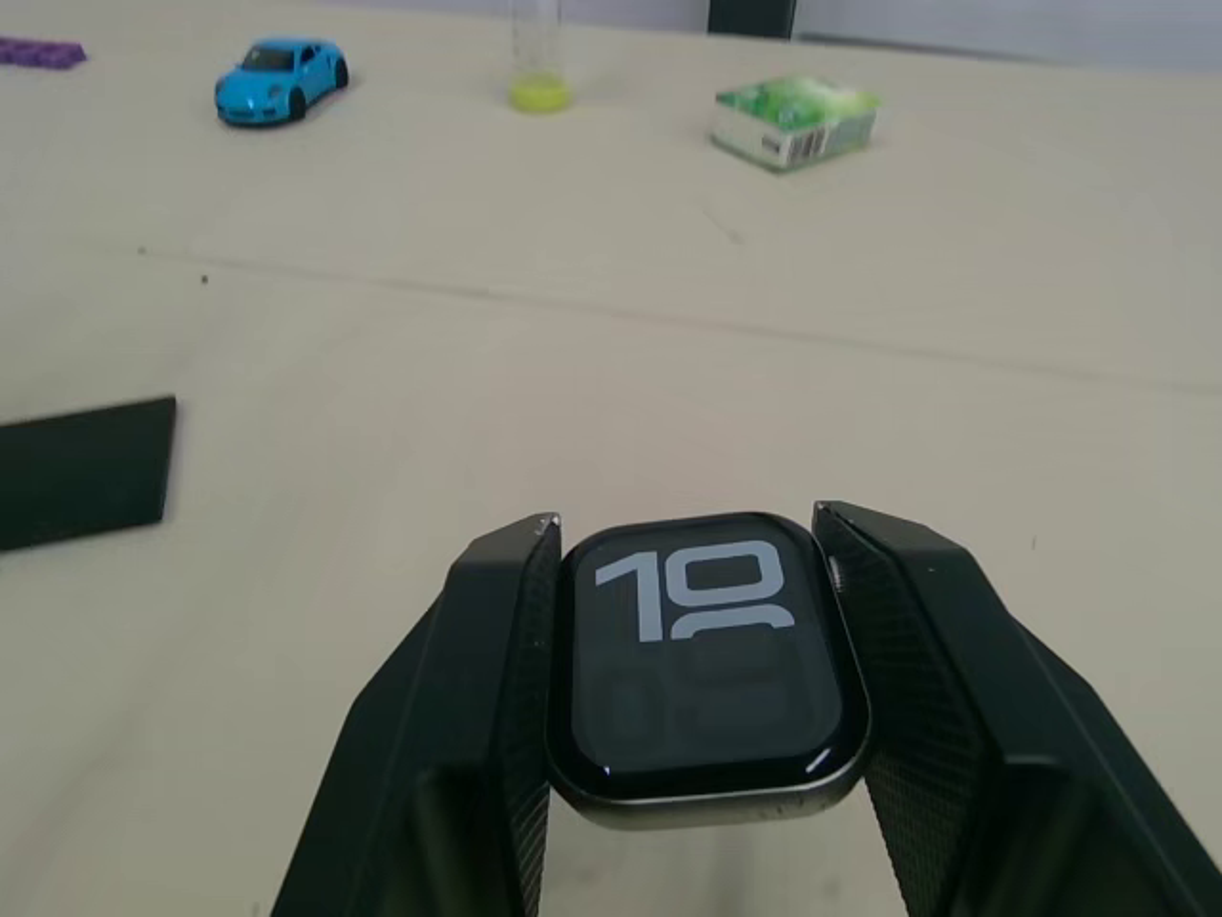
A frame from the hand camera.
<question>Width across the watch, please. [centimeters] Leave out the unit.</question>
<answer>3.3</answer>
<question>Along the viewing direction, how far away is the watch, in centimeters? Leave out the unit.</question>
<answer>8.1</answer>
